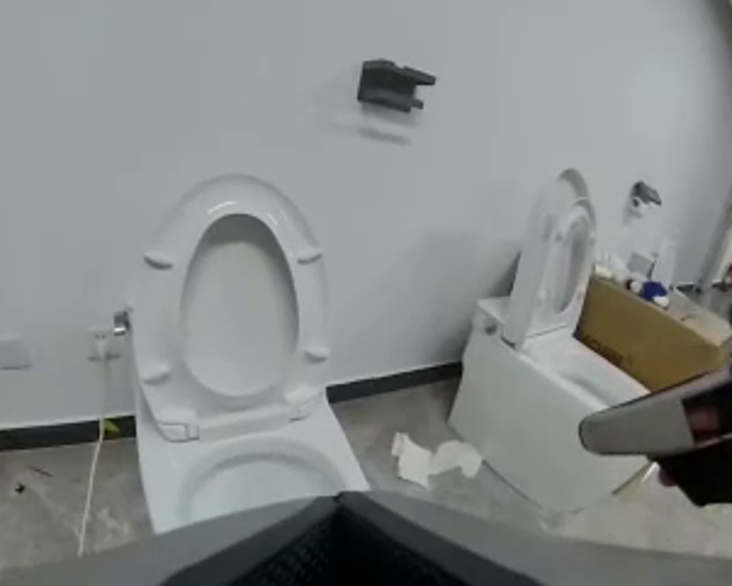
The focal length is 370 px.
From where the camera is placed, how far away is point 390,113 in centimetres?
93.4

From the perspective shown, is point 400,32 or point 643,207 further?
point 643,207

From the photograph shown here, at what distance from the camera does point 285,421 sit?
2.152ft

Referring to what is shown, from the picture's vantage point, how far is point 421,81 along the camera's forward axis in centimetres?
85.2

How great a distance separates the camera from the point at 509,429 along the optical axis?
1085mm

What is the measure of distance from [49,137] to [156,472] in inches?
27.18

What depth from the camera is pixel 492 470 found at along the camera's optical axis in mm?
1139

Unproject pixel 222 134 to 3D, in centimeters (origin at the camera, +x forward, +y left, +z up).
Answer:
(74.7, 31.2, 35.9)

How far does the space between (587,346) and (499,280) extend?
1.395ft

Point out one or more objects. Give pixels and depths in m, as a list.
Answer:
- toilet (227, 412): 0.600 m

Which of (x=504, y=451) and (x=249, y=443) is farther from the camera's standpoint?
(x=504, y=451)

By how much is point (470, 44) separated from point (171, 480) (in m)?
1.28

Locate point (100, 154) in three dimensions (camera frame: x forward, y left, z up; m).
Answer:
(0.628, 0.544, 0.302)

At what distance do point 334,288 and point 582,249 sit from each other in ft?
2.64

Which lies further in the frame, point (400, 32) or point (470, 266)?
point (470, 266)

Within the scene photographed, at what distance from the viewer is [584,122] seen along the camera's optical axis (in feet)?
4.43

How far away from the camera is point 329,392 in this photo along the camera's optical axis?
1.26 meters

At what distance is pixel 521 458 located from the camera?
105.5 centimetres
